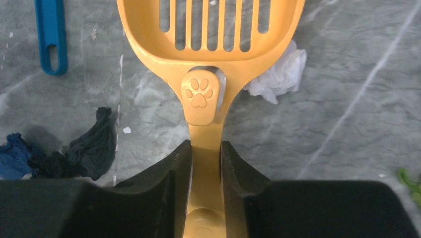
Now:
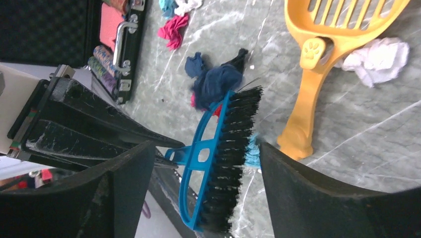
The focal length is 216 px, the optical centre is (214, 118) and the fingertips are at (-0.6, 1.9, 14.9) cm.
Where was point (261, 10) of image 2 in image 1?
[111, 44]
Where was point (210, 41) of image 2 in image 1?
[34, 108]
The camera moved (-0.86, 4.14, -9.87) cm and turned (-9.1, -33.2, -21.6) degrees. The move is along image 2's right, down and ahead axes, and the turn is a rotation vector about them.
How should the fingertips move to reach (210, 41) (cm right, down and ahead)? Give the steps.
Same point in image 1: (34, 108)
Lens distortion: small
With the camera's turn undone = (34, 108) rotated by (9.1, 33.2, 21.6) degrees = (202, 46)
Disparity in x = 202 − 210 = -8 px, too small to triangulate
Estimated depth ≈ 33.4 cm
Right of the camera = (x − centre x) × depth ÷ focal length = (210 − 214) × 33.4 ÷ 216 = -0.6 cm
Down from the camera = (y − centre y) × depth ÷ focal length = (41 − 118) × 33.4 ÷ 216 = -11.9 cm
Offset = (right, down, depth) − fingertips = (-0.6, -11.9, 33.4) − (-0.6, 1.9, 14.9) = (0.0, -13.8, 18.5) cm
Between the fingers? no
